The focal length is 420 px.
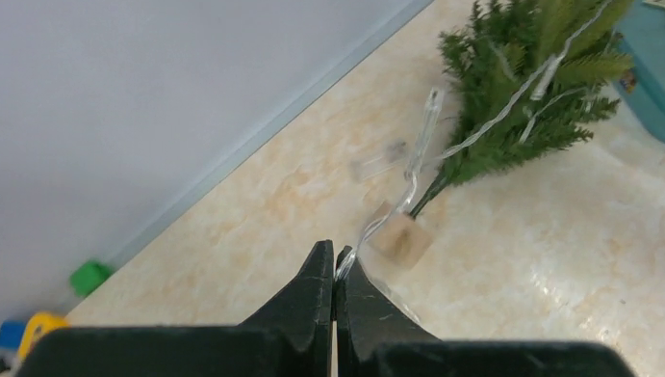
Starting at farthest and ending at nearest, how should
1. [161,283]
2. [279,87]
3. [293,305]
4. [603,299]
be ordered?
[279,87], [161,283], [603,299], [293,305]

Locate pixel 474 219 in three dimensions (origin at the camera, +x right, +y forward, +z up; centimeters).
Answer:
(18.1, 52.7, -3.9)

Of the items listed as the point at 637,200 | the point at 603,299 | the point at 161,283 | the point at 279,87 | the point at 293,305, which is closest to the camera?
the point at 293,305

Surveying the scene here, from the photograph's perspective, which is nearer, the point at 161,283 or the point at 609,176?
the point at 609,176

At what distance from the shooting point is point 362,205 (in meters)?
0.561

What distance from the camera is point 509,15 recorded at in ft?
1.518

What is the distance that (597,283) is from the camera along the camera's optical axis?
0.473 meters

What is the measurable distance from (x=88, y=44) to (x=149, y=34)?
6.1 centimetres

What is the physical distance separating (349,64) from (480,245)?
0.345 metres

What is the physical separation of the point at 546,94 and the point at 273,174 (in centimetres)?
36.0

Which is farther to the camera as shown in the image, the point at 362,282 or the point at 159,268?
the point at 159,268

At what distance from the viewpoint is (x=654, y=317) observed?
44.9cm

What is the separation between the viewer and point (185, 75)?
0.502 m

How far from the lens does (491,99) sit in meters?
0.459

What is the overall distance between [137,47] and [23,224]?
247 millimetres

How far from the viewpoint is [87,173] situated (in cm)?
49.4

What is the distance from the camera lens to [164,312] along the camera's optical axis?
550 mm

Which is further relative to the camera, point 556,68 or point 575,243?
point 575,243

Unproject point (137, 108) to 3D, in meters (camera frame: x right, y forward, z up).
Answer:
(-0.227, 0.485, 0.093)

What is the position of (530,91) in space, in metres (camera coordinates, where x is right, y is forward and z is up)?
(0.207, 0.435, 0.101)

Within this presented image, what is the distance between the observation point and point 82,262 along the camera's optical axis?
58.2 centimetres

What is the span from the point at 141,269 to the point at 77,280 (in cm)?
9.2

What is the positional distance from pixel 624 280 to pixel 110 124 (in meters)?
0.615
